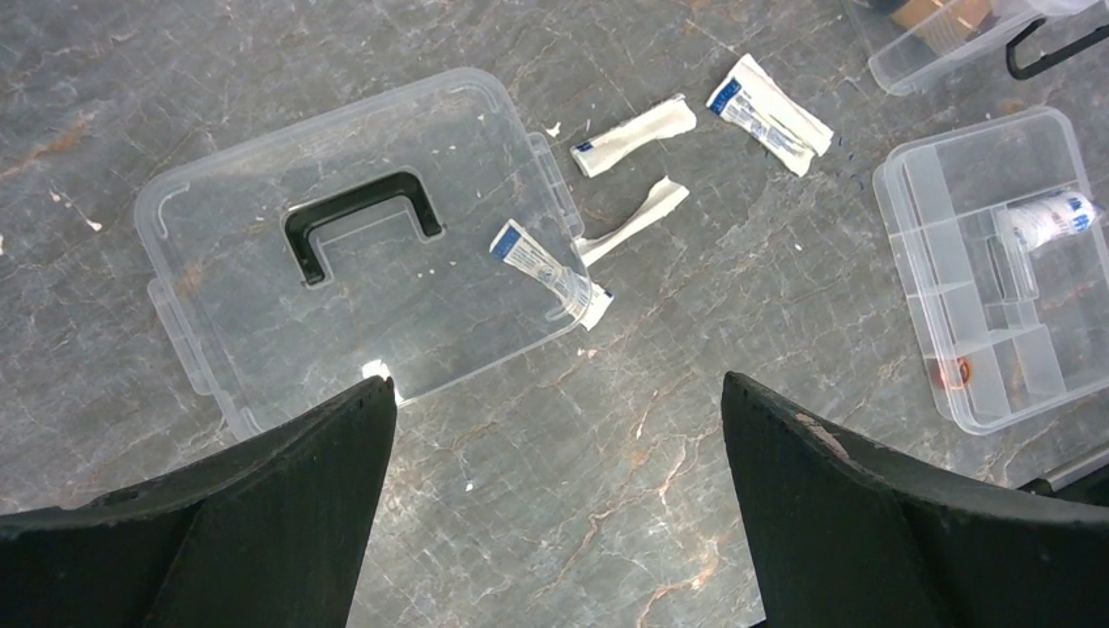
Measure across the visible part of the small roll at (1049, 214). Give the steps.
True span ≈ 3.0 cm
Opposite edges: (1043, 197), (1057, 238)
Apparent span = √((1057 − 1043)² + (238 − 197)²) = 43 px
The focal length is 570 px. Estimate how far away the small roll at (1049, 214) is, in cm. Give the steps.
Depth = focal length × true span / apparent span = 570 × 3.0 / 43 = 39.8 cm
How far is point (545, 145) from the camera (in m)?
0.347
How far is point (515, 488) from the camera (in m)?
0.348
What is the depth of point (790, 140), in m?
0.383
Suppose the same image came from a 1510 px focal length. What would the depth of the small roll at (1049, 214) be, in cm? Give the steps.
Depth = focal length × true span / apparent span = 1510 × 3.0 / 43 = 105.3 cm
